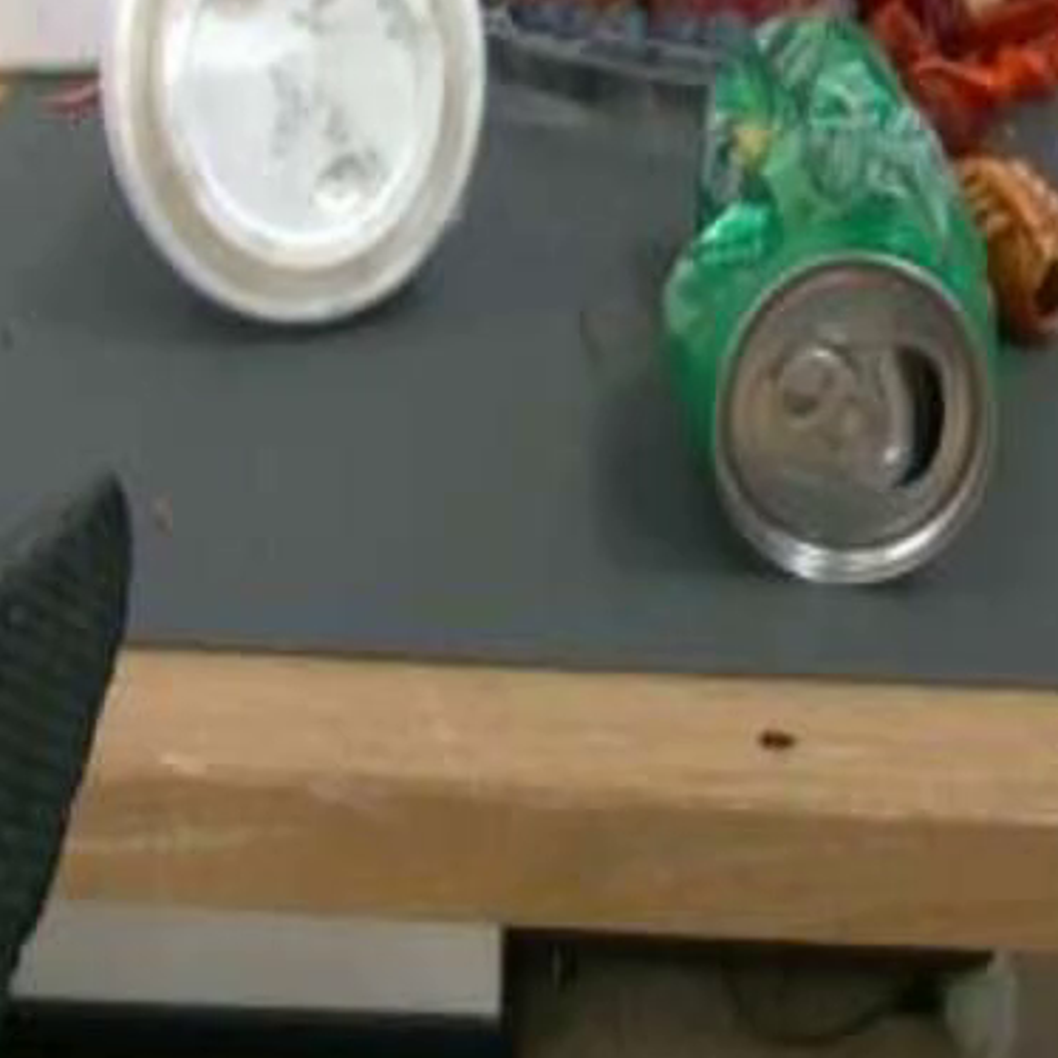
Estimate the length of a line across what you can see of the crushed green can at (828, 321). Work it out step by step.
Physical size: about 13.2 cm
Edge pixels: (828, 15), (828, 581)
Size in the image = 581 - 15 = 566 px
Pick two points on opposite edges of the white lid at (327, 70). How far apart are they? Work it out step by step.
Physical size: about 8.9 cm
Edge pixels: (103, 70), (482, 70)
Size in the image = 482 - 103 = 379 px
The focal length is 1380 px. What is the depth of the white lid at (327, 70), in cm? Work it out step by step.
Distance from the camera = focal length * physical size / size in the image = 1380 * 8.9 / 379 = 32.4 cm
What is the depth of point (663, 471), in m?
0.302
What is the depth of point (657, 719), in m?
0.240
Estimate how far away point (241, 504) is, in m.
0.285
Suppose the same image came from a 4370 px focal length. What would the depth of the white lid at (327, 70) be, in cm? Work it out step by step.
Distance from the camera = focal length * physical size / size in the image = 4370 * 8.9 / 379 = 102.6 cm
